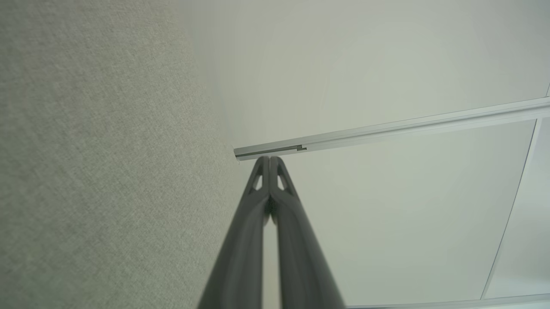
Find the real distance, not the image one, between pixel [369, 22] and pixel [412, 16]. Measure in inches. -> ~4in
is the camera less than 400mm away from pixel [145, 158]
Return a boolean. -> True
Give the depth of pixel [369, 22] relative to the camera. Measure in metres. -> ~0.55m
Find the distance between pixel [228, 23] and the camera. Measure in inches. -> ~23in
